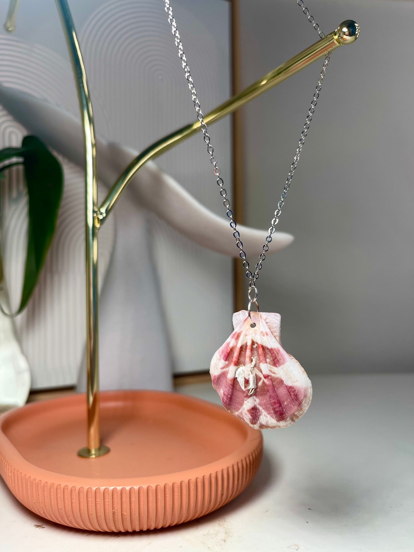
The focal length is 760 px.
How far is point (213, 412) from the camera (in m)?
0.308
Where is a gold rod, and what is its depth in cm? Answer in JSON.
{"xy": [232, 106], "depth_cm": 27.6}
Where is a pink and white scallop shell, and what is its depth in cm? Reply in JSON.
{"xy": [259, 373], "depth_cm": 22.0}
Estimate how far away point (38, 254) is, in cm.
36.0
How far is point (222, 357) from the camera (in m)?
0.226
